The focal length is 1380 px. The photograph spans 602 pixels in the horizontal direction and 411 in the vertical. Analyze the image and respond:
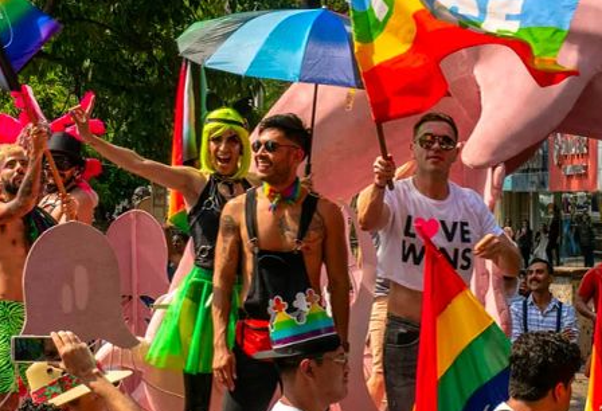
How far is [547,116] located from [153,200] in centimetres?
821

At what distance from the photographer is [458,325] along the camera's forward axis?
448 centimetres

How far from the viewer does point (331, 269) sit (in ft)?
18.2

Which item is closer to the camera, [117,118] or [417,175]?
[417,175]

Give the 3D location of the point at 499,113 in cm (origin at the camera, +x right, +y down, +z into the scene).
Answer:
(102, -47, 706)

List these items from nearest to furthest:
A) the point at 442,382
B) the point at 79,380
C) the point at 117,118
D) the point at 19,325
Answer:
1. the point at 79,380
2. the point at 442,382
3. the point at 19,325
4. the point at 117,118

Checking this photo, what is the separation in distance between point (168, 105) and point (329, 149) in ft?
15.9

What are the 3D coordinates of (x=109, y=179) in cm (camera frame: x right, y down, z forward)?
(-481, -66, 3489)

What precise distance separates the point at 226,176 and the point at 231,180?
3cm

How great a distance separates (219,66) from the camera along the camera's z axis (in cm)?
654

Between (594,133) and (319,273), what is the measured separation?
2.59 metres

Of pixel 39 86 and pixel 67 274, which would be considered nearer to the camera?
pixel 67 274

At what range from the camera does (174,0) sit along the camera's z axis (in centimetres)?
1259

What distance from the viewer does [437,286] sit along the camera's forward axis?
4.48m

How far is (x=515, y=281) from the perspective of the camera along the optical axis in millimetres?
7031

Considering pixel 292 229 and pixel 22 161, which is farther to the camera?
pixel 22 161

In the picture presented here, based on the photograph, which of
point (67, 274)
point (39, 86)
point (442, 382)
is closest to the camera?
point (442, 382)

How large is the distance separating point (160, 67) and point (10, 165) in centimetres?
665

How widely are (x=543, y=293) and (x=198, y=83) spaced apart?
101 inches

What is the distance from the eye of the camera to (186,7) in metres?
13.0

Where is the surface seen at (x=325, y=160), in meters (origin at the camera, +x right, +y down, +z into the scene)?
(0.15, -0.26, 8.11)

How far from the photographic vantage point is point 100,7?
12.7 metres

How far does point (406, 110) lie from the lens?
18.6 ft
